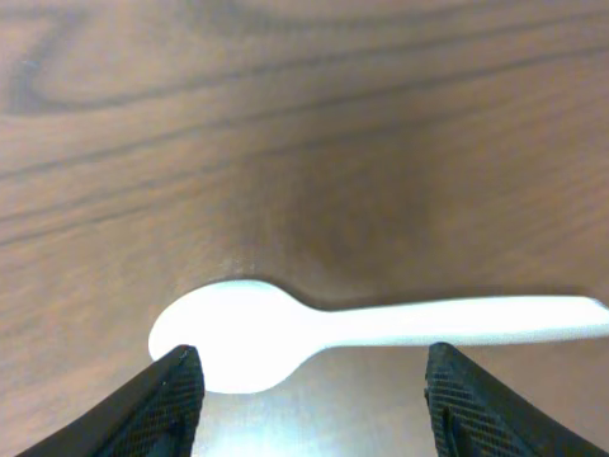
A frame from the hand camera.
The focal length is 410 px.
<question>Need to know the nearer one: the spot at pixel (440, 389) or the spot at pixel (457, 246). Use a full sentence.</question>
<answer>Comparing the spot at pixel (440, 389) with the spot at pixel (457, 246), the nearer to the camera is the spot at pixel (440, 389).</answer>
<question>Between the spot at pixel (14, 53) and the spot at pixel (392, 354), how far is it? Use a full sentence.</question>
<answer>In the real scene, the spot at pixel (392, 354) and the spot at pixel (14, 53) are separated by 21.1 cm, point to point.</answer>
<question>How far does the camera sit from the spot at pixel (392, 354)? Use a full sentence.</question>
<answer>In camera coordinates, the spot at pixel (392, 354) has a depth of 15.5 cm.</answer>
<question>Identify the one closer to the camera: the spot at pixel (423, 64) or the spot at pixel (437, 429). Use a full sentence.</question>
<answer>When the spot at pixel (423, 64) and the spot at pixel (437, 429) are compared by distance to the camera, the closer is the spot at pixel (437, 429).</answer>
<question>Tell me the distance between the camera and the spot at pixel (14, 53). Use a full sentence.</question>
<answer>From where the picture was taken, the spot at pixel (14, 53) is about 18.7 cm away.</answer>
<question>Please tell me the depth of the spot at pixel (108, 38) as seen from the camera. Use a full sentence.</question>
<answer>The spot at pixel (108, 38) appears at a camera distance of 18.2 cm.</answer>
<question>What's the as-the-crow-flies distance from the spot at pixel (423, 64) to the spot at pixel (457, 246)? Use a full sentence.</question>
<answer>A string stretched from the spot at pixel (423, 64) to the spot at pixel (457, 246) would measure 7.4 cm.</answer>
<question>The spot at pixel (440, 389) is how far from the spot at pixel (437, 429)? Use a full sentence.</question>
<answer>Measured in 3D, the distance from the spot at pixel (437, 429) to the spot at pixel (440, 389) is 1.1 cm.</answer>
